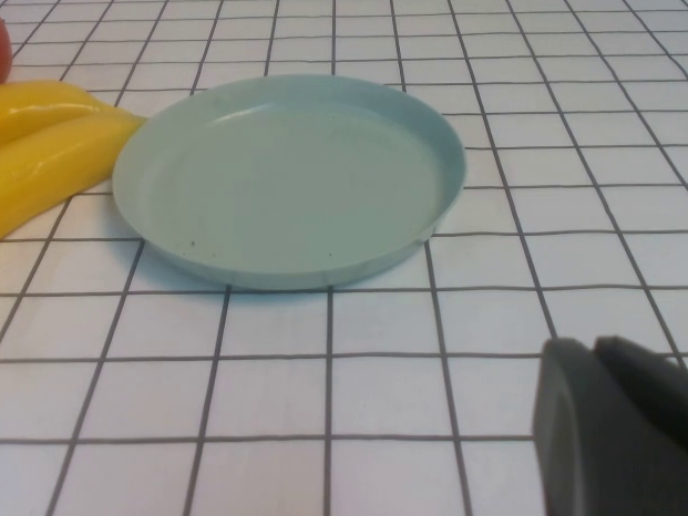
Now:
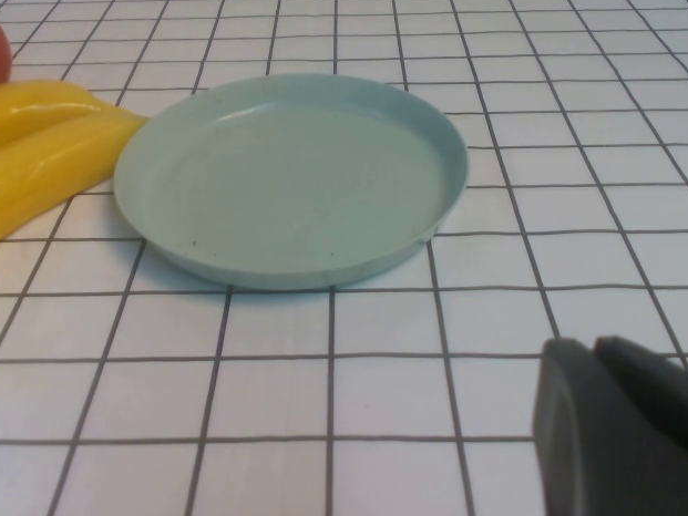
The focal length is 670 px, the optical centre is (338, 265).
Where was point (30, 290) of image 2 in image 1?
[29, 290]
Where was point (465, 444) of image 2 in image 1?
[463, 443]
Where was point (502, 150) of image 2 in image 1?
[499, 150]
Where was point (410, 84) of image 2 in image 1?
[408, 85]
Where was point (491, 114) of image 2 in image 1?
[488, 115]
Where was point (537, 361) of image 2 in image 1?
[537, 361]
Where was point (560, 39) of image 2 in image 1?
[557, 40]
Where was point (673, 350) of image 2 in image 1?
[669, 350]
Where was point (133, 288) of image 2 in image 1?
[132, 288]
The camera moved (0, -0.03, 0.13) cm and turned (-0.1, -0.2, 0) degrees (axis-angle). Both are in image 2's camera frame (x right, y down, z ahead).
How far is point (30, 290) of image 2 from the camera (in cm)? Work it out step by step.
In image 1: (29, 290)
Lens distortion: small
Corrected for the turn = (29, 290) rotated by (0.1, 0.2, 0) degrees = (32, 289)
Parallax in x = 32 − 30 = 2 px, too small to triangulate
Estimated depth ≈ 33.3 cm
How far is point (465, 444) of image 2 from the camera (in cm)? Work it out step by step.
In image 1: (463, 443)
Lens distortion: small
Corrected for the turn = (463, 443) rotated by (0.1, 0.2, 0) degrees = (465, 442)
Parallax in y = 442 − 444 = -2 px, too small to triangulate
Estimated depth ≈ 26.1 cm
